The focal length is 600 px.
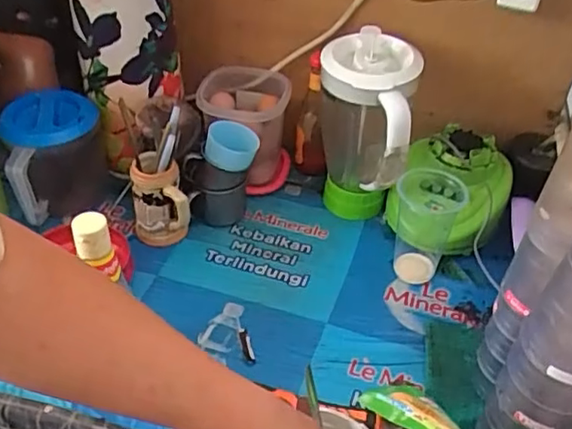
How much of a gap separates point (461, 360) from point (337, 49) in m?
0.46

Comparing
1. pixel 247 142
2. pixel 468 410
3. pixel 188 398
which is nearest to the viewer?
pixel 188 398

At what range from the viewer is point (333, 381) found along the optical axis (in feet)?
2.38

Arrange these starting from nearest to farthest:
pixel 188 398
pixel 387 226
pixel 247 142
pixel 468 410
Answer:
pixel 188 398, pixel 468 410, pixel 247 142, pixel 387 226

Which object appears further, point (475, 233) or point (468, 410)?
point (475, 233)

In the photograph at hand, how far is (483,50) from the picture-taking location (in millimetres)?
860

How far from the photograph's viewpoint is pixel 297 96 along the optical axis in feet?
3.33

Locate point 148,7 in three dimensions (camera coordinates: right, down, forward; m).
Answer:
(-0.192, -0.288, 0.845)

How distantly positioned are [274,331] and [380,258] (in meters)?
0.20

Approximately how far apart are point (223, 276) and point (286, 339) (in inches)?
5.73

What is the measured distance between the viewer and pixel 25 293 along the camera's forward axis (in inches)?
14.93

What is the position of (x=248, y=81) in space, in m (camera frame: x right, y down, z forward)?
(-0.062, -0.221, 1.001)

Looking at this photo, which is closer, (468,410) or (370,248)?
(468,410)

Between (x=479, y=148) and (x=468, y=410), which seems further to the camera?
(x=479, y=148)

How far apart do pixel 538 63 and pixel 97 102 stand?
65.8 cm

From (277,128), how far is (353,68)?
0.25 meters

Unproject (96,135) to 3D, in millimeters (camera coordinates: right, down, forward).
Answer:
(-302, -126, 963)

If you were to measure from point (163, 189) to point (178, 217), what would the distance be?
49 millimetres

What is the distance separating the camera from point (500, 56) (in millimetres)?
859

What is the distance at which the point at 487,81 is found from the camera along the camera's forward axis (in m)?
0.90

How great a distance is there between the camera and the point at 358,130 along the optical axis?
0.83m

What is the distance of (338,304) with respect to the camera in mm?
813

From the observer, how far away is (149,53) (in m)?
0.89
